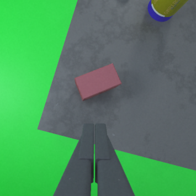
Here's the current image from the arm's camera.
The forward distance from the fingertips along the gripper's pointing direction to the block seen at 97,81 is 0.127 m.
